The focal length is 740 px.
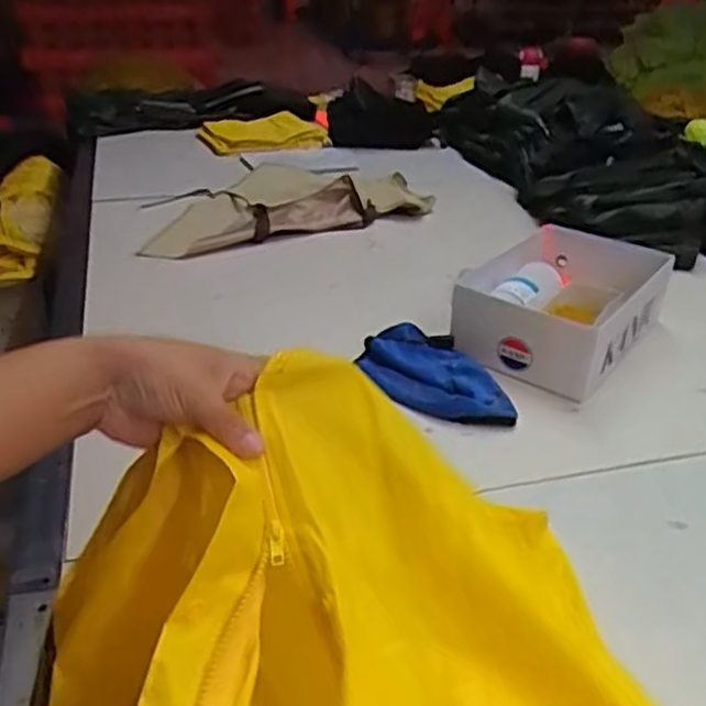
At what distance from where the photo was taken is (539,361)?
112.1 cm

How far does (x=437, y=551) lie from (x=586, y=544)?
49.0cm

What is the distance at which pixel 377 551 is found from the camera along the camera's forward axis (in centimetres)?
42.4

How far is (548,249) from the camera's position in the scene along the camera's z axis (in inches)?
54.32

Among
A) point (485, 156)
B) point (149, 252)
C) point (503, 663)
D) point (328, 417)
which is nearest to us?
point (503, 663)

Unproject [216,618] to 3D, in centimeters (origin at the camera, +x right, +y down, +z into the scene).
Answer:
(-7.2, 14.0, 38.9)

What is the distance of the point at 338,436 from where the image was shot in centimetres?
44.6

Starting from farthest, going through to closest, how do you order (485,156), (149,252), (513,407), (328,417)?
(485,156) > (149,252) > (513,407) > (328,417)

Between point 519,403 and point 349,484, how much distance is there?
69.5 centimetres

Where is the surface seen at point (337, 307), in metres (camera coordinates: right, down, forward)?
(-0.037, -0.107, 1.734)

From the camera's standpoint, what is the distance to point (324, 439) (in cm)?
44.5

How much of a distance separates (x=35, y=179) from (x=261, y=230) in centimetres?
93.6

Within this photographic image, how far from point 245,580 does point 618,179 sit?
5.235ft

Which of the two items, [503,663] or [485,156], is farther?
[485,156]

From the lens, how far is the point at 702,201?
5.454 feet

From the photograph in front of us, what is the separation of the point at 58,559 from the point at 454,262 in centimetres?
114.4

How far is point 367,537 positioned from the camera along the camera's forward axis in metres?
0.427

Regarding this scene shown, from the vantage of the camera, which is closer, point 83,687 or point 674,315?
point 83,687

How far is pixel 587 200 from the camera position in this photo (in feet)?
5.485

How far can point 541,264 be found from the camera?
4.377ft

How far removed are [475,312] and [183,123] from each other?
138.0cm

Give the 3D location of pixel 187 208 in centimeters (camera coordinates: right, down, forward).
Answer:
(-38.3, -33.5, 171.4)

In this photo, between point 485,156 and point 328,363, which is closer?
point 328,363
